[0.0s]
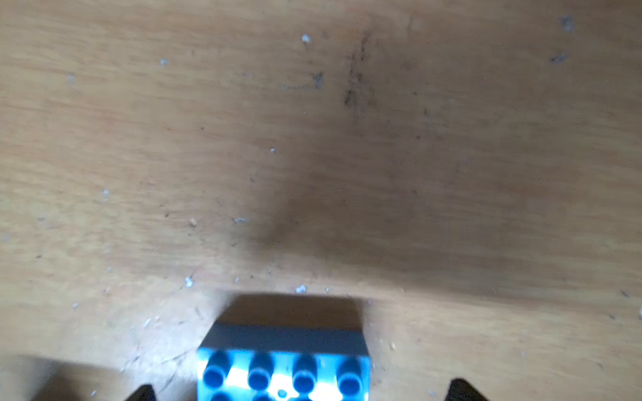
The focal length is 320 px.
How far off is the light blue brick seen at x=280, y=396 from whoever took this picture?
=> 4.4 in
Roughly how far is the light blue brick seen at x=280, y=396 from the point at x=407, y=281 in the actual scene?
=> 2.5 in
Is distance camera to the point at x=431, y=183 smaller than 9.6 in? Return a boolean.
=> true
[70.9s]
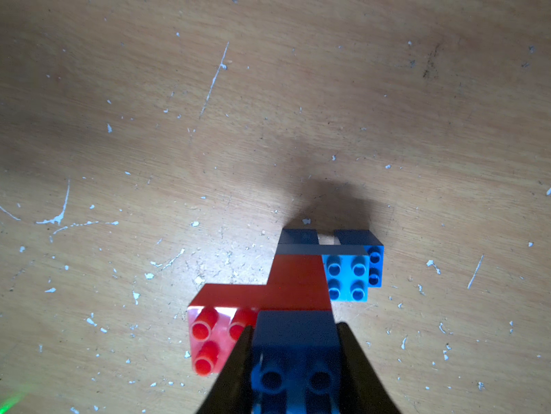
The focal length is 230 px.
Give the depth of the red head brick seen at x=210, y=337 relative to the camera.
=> 3.9 in
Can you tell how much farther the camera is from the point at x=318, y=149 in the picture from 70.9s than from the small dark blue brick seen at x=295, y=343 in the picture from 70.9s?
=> 4.8 in
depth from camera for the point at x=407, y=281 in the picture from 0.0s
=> 5.0 in
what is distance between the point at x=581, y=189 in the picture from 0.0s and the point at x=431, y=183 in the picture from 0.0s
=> 2.2 in
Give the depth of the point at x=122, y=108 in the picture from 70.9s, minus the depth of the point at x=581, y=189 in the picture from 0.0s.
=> 3.1 in
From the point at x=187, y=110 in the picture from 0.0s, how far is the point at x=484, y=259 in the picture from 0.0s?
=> 5.0 in
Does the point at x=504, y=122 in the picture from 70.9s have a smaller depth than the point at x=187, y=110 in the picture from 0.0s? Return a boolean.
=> false
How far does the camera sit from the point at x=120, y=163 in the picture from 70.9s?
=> 8.4 in
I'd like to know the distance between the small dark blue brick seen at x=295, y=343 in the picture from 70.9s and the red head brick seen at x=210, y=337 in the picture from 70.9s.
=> 1.7 in
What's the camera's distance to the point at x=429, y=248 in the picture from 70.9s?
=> 7.8 in
